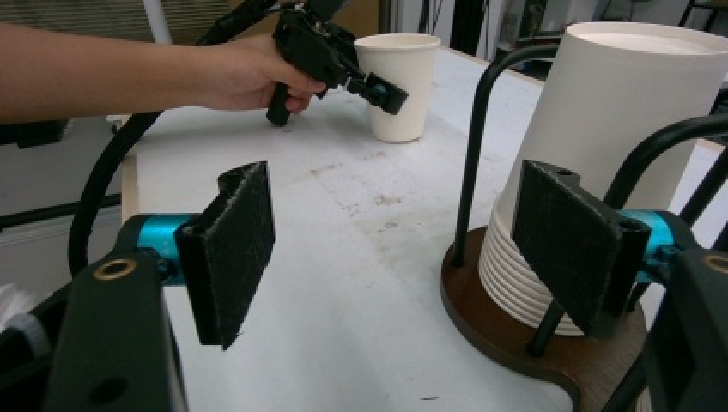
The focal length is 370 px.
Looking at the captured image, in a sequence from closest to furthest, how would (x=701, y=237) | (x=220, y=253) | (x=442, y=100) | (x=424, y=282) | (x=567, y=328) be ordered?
(x=220, y=253)
(x=567, y=328)
(x=424, y=282)
(x=701, y=237)
(x=442, y=100)

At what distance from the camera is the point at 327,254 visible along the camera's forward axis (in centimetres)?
24.7

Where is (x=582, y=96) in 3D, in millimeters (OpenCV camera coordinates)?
(80, -40, 135)

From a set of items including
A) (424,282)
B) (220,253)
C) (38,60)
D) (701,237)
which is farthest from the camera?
(38,60)

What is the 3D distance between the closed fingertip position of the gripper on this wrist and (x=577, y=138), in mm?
84

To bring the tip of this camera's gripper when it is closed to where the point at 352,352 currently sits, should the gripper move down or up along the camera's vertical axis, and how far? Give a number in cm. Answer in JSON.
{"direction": "down", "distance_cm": 6.8}

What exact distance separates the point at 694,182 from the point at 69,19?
2.235 m

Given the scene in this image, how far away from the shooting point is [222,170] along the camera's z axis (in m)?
0.334

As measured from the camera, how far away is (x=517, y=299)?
0.611 feet

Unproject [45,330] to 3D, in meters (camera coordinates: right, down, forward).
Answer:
(-0.058, 0.023, 0.067)

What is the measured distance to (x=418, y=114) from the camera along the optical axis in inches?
14.31

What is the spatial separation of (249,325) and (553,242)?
0.542ft

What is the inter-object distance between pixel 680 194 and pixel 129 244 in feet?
1.258

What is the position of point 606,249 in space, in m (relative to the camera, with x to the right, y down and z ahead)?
(0.047, 0.009, 0.072)

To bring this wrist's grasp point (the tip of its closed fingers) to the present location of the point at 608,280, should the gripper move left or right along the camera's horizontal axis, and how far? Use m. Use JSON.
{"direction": "right", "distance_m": 0.039}

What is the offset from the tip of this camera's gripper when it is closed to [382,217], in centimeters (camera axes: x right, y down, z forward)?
(0.5, 0.2, 16.6)

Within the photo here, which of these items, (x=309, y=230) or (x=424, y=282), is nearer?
(x=424, y=282)

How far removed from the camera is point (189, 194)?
0.305 meters

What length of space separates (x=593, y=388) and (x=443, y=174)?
20.0 cm

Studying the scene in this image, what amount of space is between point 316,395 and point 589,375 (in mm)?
125

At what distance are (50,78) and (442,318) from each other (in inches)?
13.39

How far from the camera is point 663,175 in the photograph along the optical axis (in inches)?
5.47

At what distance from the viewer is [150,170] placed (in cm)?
33.6

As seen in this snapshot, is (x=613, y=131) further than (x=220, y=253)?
Yes

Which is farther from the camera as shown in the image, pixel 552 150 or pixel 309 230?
pixel 309 230

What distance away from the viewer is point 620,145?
0.439 feet

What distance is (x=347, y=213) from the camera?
282mm
